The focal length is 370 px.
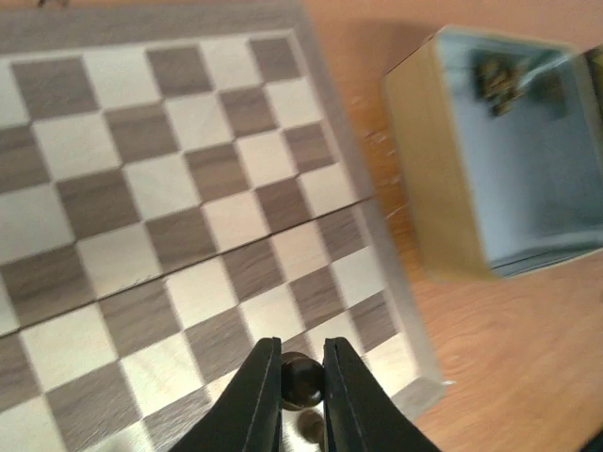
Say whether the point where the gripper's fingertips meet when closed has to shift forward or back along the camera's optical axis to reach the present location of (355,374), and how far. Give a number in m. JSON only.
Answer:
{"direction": "back", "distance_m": 0.025}

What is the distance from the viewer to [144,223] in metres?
0.183

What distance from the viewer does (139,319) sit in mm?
175

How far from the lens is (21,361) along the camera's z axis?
154mm

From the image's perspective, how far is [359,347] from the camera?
0.224 meters

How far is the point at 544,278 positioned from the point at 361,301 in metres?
0.230

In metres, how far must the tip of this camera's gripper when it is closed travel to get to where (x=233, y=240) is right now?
0.115

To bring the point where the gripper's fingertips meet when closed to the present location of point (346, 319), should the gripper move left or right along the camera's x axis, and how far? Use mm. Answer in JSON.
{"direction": "right", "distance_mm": 28}

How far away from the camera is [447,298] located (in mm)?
293

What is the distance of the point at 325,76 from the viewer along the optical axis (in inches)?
9.62

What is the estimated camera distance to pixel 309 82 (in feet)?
0.783

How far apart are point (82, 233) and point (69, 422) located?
0.271 ft

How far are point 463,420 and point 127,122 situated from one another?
310 mm

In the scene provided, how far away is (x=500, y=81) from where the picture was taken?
1.114 feet

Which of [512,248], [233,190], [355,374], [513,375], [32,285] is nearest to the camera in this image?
[355,374]

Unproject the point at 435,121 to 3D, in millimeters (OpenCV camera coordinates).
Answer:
(95, -73, 254)

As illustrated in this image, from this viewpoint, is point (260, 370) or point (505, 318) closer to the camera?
point (260, 370)

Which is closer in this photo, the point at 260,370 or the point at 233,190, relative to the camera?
the point at 260,370

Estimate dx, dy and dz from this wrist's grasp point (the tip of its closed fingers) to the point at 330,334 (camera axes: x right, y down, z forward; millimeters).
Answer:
(17, 29, 122)

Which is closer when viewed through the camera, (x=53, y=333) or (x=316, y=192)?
(x=53, y=333)

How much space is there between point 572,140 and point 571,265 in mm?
126

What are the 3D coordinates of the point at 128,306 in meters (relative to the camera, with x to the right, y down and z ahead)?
(-0.081, 0.038, 0.174)

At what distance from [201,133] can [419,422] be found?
0.247 m

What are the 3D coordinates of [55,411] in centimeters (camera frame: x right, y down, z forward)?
(-10.4, 7.9, 15.6)

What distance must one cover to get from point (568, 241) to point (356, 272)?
0.838 feet

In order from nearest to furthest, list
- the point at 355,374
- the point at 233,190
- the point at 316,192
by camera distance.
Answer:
the point at 355,374 < the point at 233,190 < the point at 316,192

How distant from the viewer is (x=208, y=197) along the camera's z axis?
0.652 feet
